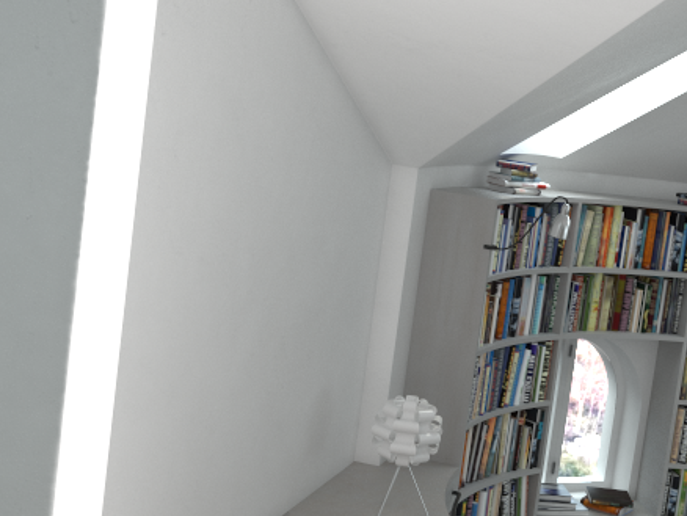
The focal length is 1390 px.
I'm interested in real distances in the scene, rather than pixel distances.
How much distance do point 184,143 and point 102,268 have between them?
49cm

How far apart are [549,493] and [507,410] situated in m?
0.95

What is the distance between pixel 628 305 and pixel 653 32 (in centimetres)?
308

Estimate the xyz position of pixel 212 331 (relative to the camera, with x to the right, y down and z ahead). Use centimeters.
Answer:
(-45, 26, 495)

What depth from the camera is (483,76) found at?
17.6 ft

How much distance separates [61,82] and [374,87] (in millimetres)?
1803

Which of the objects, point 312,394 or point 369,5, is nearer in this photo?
point 369,5

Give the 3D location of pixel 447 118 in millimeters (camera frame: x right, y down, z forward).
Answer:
(445, -596, 5910)

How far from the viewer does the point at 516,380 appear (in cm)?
749

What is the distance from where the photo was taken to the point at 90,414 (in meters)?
4.35

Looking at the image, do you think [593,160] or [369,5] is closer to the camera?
[369,5]

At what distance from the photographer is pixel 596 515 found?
8.15 meters

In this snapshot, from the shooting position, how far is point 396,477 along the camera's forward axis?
670cm

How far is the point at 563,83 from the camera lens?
565 centimetres

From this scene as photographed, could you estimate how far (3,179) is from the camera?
4363mm

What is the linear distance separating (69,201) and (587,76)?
2410 millimetres

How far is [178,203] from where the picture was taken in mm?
4506

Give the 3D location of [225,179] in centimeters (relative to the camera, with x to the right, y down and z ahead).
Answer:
(-40, -27, 483)

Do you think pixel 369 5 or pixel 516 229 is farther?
pixel 516 229

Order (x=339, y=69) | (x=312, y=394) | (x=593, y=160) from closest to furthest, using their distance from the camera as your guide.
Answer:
(x=339, y=69) → (x=312, y=394) → (x=593, y=160)

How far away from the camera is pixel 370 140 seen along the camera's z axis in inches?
248

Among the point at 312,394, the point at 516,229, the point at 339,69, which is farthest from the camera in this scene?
the point at 516,229

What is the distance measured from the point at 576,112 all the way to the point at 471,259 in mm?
1313
